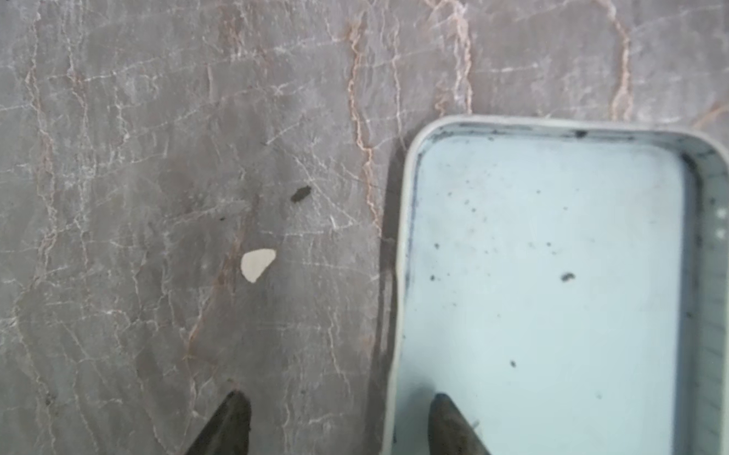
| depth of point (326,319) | 0.11 metres |
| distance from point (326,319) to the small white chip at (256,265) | 0.03 metres |
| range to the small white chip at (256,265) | 0.11 metres |
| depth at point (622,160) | 0.10 metres |
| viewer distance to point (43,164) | 0.13 metres |
